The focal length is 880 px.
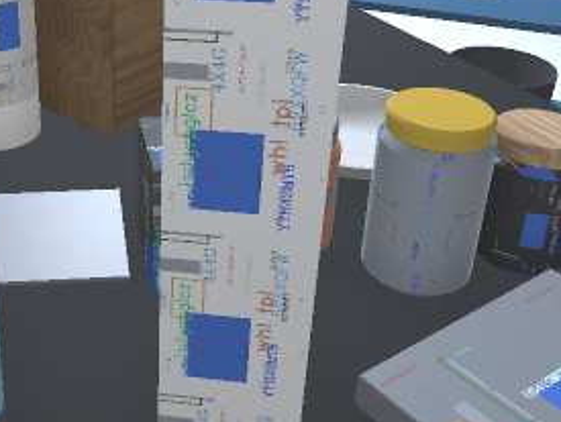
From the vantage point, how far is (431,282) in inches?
22.68

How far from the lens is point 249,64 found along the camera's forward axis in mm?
273

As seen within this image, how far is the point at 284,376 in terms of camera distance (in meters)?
0.341

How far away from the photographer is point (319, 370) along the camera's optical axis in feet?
1.711

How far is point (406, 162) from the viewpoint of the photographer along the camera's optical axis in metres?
0.538

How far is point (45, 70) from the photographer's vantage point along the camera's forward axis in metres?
0.752

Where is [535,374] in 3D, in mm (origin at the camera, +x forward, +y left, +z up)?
(507, -133, -85)

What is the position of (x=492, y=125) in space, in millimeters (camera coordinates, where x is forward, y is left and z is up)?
(537, -123, 52)

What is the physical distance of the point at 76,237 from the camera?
0.603 meters

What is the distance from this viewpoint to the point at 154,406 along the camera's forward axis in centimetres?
48.3

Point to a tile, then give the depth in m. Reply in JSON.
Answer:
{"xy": [56, 237], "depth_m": 0.600}
